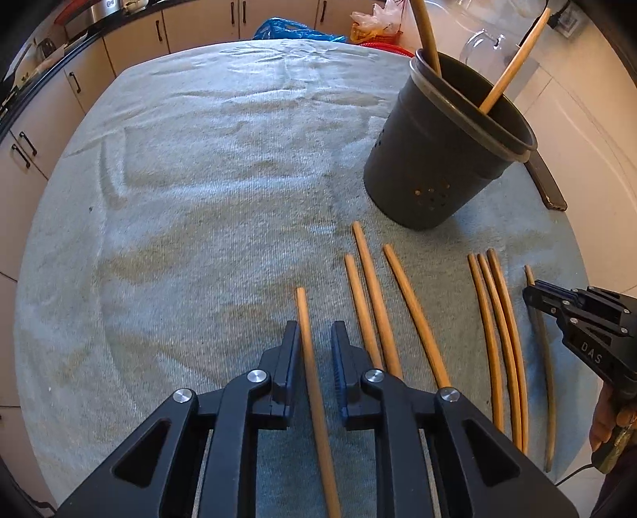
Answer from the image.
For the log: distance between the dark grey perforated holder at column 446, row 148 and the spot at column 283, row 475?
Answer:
7.5 in or so.
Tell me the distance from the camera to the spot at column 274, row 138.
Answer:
The camera is 6.9 in from the spot at column 274, row 138.
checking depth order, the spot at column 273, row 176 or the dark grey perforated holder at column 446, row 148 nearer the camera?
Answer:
Closer: the dark grey perforated holder at column 446, row 148
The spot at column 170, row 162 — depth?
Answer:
I'd say 6.1 in.
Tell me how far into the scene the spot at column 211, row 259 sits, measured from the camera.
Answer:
It's 5.3 in away.
